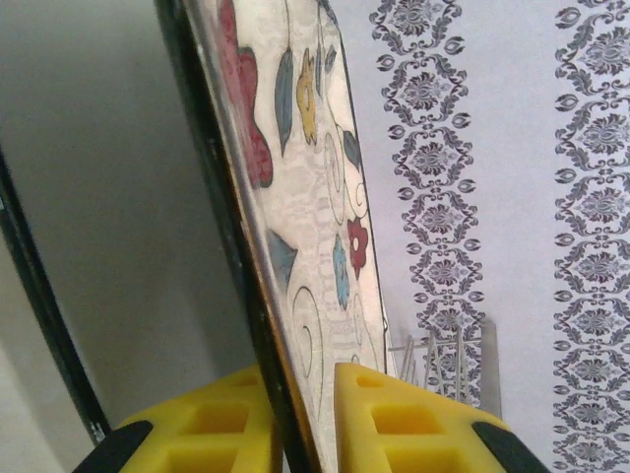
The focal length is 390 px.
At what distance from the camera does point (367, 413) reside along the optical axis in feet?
0.22

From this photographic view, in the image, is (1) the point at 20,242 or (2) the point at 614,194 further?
(2) the point at 614,194

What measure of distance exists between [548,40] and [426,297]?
253 millimetres

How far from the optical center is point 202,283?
16.9cm

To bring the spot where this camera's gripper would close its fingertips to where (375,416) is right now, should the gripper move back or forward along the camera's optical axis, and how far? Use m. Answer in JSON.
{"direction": "back", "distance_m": 0.024}

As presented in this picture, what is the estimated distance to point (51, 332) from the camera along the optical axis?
110mm

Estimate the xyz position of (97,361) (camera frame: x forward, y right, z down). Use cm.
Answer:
(12.2, -6.7, 3.9)

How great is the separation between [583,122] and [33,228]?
0.36 meters

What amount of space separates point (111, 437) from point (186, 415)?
12mm

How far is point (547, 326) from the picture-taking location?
0.38 meters

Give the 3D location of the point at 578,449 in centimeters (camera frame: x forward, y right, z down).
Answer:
(43.5, 30.6, 23.8)

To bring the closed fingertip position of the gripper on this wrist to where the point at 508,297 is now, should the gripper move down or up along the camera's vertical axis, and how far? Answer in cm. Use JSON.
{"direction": "down", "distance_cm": 2.3}

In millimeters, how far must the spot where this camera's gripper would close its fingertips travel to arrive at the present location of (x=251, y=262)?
49

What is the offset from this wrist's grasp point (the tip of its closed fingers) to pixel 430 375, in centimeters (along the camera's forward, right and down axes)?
(36.7, 14.5, 12.8)

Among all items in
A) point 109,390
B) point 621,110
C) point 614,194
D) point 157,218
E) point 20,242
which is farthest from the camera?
point 614,194

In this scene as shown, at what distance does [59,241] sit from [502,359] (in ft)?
1.43

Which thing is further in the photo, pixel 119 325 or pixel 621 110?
pixel 621 110

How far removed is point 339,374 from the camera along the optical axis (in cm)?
8.3

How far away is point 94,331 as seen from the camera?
0.399 ft

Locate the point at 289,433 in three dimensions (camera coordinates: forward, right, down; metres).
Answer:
(0.062, -0.003, 0.031)

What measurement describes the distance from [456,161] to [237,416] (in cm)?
32.8

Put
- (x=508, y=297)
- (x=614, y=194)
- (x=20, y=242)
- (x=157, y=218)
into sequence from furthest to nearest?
(x=508, y=297) → (x=614, y=194) → (x=157, y=218) → (x=20, y=242)

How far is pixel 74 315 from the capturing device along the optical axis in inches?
4.57

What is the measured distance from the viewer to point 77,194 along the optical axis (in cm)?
11.9

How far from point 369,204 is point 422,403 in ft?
1.08

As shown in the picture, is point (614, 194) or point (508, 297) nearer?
point (614, 194)

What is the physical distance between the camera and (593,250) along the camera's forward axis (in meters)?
0.34
